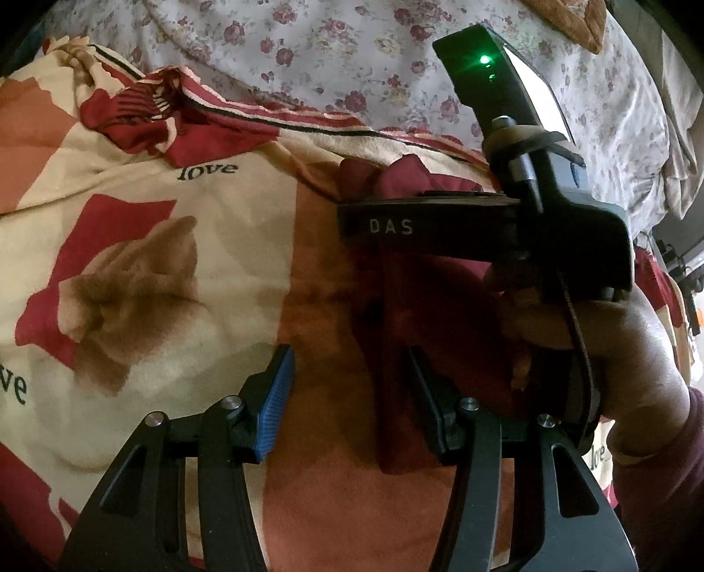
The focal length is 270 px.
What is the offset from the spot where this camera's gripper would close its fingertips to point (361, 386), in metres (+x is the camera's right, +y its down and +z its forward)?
(0.007, 0.014, -0.003)

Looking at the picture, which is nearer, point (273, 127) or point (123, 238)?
point (123, 238)

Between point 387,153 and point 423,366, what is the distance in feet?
0.734

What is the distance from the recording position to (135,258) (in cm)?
12.7

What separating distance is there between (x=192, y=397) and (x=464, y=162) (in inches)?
13.55

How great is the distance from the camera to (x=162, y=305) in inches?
4.43

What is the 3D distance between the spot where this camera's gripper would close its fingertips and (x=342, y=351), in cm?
0.6

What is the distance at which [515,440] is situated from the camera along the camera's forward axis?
2.51 inches

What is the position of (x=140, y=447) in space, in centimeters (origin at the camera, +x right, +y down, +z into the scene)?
(-6.1, 4.7, 5.1)

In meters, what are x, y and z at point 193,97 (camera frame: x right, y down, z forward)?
(-0.150, -0.184, 0.182)

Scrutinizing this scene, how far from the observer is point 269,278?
0.143 meters

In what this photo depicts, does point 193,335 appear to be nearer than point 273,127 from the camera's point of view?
Yes

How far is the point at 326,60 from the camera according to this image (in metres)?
0.210

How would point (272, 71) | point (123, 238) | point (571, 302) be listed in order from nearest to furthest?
point (571, 302) → point (123, 238) → point (272, 71)

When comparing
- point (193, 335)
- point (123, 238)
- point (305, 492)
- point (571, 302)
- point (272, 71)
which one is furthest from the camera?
point (272, 71)

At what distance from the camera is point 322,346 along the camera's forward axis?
0.134 meters

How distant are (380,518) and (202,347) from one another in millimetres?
120

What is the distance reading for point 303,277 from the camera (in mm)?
151

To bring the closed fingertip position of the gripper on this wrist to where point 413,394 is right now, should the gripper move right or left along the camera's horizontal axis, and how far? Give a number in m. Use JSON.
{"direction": "right", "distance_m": 0.026}

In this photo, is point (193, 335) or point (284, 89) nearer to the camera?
point (193, 335)

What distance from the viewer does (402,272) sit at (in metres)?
0.140

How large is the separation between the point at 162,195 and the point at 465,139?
1.064ft

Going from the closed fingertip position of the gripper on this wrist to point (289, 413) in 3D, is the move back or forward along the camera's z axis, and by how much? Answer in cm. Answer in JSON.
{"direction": "back", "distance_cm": 1.9}

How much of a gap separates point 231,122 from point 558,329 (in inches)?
11.47

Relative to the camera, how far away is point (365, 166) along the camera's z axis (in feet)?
0.669

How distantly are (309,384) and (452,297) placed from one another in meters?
0.087

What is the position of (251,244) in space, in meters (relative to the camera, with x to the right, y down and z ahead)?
(-0.058, -0.026, 0.153)
